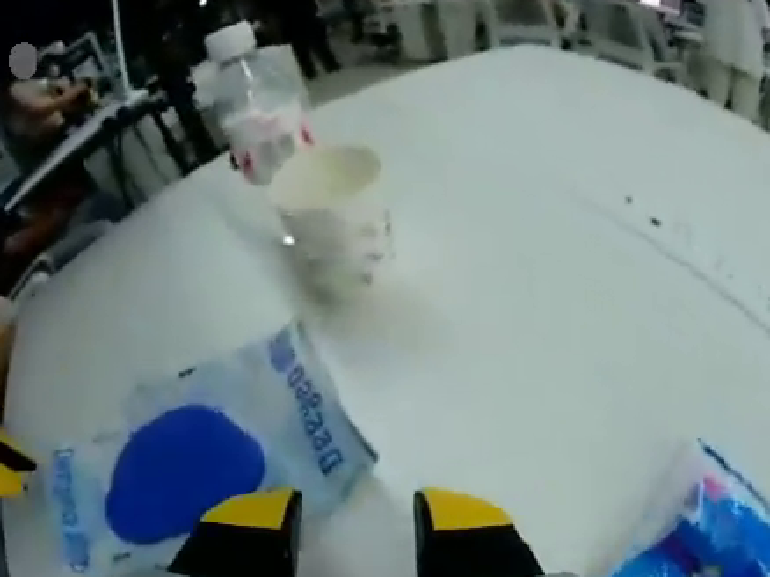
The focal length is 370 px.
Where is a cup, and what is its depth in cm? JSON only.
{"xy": [324, 183], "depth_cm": 20.2}
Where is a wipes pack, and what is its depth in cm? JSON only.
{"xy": [250, 421], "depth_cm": 18.8}
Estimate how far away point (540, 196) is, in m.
0.265
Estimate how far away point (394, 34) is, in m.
2.967
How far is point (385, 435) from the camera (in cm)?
17.7
